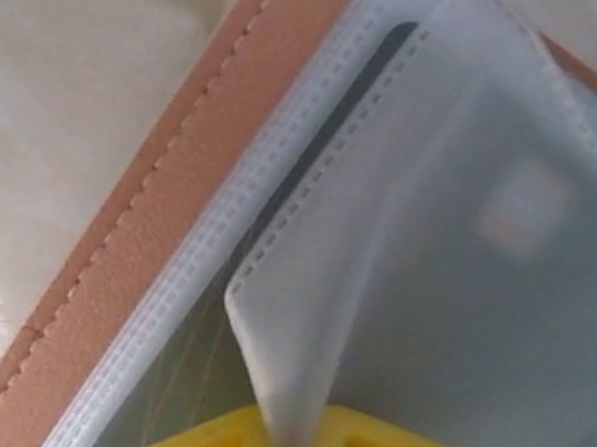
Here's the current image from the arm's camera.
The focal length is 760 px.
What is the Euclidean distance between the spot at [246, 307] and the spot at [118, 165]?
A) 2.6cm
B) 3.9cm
A)
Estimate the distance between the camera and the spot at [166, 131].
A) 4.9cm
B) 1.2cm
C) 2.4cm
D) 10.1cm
D)
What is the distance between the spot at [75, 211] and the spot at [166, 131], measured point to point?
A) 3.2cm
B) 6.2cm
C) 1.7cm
C)
